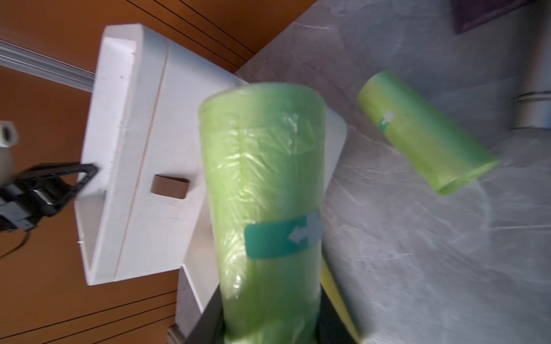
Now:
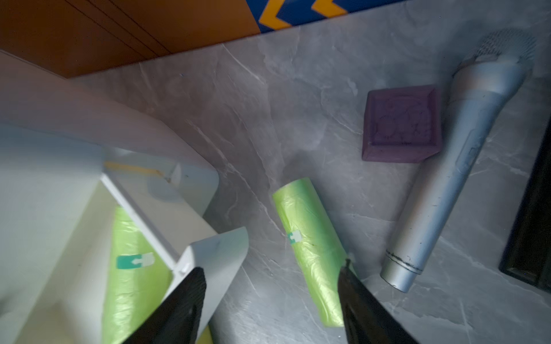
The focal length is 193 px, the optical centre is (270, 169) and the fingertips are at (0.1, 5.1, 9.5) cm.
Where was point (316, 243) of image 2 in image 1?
[411, 113]
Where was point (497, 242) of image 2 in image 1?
out of view
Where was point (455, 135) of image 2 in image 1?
out of view
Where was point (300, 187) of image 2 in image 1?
[382, 76]
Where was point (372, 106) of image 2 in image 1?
out of view
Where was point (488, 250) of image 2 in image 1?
out of view
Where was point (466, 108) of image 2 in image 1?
out of view
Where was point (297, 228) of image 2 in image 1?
[388, 109]
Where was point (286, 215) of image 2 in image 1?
[373, 105]
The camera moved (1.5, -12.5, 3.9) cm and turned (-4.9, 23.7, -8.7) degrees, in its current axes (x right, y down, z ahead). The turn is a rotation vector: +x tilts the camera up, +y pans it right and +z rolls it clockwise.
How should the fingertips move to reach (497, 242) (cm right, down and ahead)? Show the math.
In image 1: out of view, so can't triangulate
Depth by eye ≈ 18.1 cm
Right of the camera ≈ 21.3 cm
Down from the camera ≈ 6.5 cm
Offset = (right, down, depth) - fingertips = (21.3, 6.5, 18.1) - (0.1, 5.1, 9.5) = (21.2, 1.4, 8.6) cm
Between the fingers? no
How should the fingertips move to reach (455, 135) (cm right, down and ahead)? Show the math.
In image 1: out of view, so can't triangulate
Depth by eye ≈ 17.6 cm
Right of the camera ≈ 17.0 cm
Down from the camera ≈ -2.9 cm
Offset = (right, down, depth) - fingertips = (17.0, -2.9, 17.6) - (0.1, 5.1, 9.5) = (16.9, -8.0, 8.1) cm
Between the fingers? no
